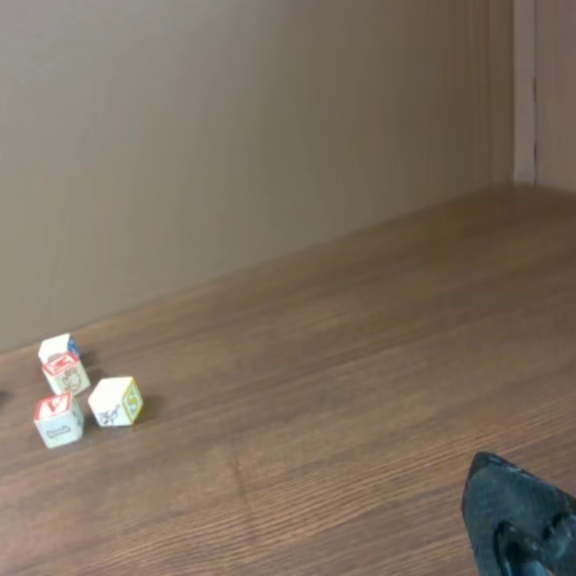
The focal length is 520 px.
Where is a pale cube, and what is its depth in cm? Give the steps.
Pixel: (114, 400)
Endpoints: (90, 404), (141, 399)
Size in pixels = sqrt((141 - 90)**2 + (404 - 399)**2) = 51 px
Real size ~ 4.2 cm
Distance = focal length * real size / size in pixels = 520 * 4.2 / 51 = 42.8 cm
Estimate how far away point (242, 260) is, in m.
0.652
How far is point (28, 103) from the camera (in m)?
0.532
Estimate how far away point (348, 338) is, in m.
0.464
